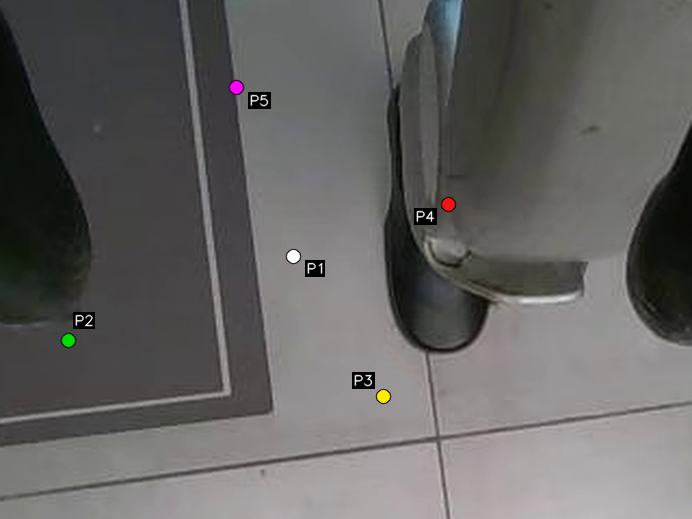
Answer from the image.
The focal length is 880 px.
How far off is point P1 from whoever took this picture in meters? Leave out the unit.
0.617
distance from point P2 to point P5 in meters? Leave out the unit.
0.208
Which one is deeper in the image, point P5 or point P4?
point P5
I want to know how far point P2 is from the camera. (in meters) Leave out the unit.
0.614
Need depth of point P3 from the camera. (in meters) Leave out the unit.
0.598
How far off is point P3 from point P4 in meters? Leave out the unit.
0.388
